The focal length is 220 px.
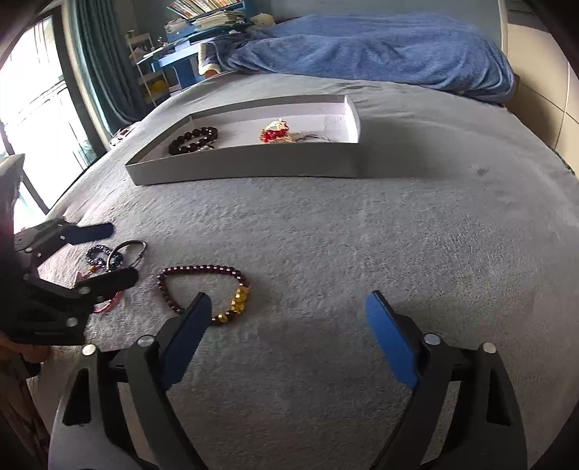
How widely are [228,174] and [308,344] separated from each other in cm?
18.2

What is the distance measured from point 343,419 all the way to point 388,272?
0.306 feet

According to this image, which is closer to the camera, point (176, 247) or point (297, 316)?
point (297, 316)

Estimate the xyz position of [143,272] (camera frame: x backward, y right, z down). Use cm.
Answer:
(-16.0, -12.1, 3.0)

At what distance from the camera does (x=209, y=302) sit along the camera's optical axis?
4.22 inches

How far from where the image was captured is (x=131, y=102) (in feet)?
4.574

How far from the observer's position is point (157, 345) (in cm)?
6.4

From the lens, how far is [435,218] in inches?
6.12

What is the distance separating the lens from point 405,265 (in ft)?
0.438

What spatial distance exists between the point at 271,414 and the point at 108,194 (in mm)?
375

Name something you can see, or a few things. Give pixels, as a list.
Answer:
- dark red bead bracelet (203,289)

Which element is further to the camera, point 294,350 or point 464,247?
point 464,247

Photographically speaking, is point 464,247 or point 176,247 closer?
point 464,247

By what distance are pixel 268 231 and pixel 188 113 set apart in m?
0.523

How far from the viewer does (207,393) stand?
0.312 ft

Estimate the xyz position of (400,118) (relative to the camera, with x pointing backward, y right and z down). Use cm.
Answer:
(-31.3, 19.9, -20.9)

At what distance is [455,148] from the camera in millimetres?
231

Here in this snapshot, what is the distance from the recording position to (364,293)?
0.414 feet
